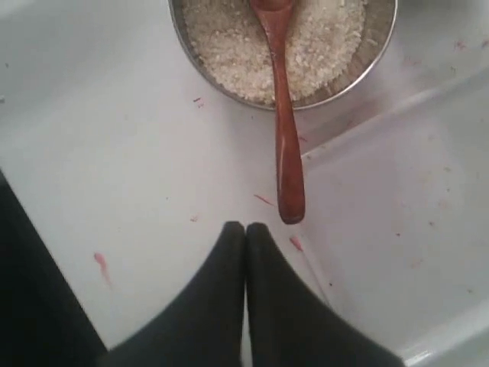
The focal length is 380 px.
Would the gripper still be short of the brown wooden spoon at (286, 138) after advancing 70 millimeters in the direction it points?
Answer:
yes
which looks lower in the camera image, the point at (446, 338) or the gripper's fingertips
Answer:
the point at (446, 338)
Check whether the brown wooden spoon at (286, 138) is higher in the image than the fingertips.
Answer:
yes
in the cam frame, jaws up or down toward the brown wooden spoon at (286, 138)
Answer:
up
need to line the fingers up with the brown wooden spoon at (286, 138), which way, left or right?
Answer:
right
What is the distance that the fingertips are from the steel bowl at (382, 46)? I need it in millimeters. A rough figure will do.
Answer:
roughly 174 millimeters
